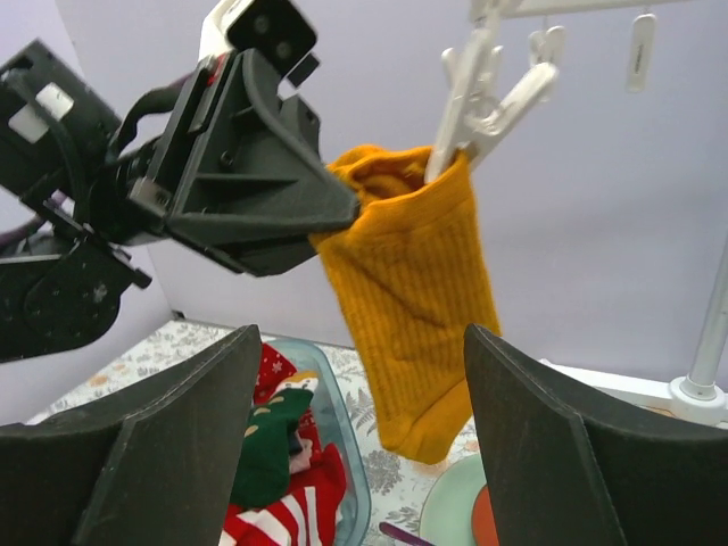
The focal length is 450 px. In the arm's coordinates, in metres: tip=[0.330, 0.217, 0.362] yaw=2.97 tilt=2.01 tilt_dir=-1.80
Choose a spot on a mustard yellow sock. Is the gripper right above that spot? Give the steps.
Mustard yellow sock: pixel (405, 270)
Where the gripper would land: (372, 413)
Gap right in the picture ≈ 0.017 m
Gap up in the picture ≈ 0.018 m
Picture right, in the arm's axes = (cos(yaw), sin(yaw)) = (cos(2.97), sin(2.97)) = (-0.985, 0.171)
Picture up, in the arm's axes = (-sin(yaw), cos(yaw)) = (-0.171, -0.985)
Move = gap right × picture right + gap up × picture up = 0.017 × (-0.985, 0.171) + 0.018 × (-0.171, -0.985) = (-0.020, -0.015) m
Goal = tip + move = (0.330, 0.217) + (-0.020, -0.015) = (0.310, 0.202) m
Length of the move = √((-0.020)² + (-0.015)²) = 0.025 m
Lined up (within 0.02 m)? 0.025 ≥ 0.02, so no
